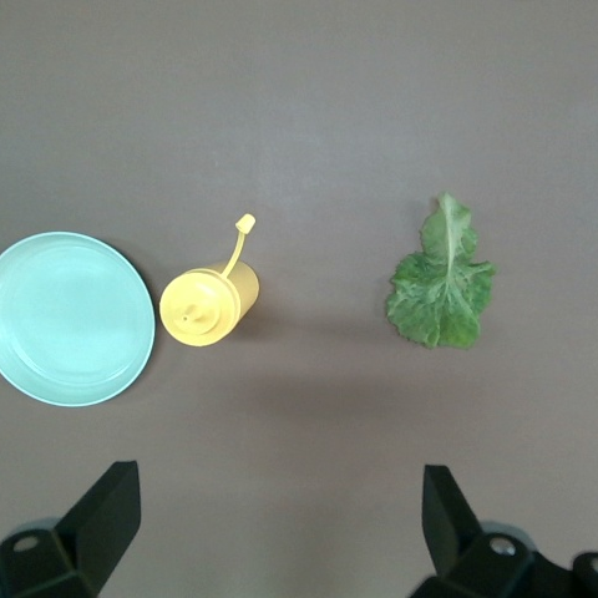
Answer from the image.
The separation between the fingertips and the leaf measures 407 mm.
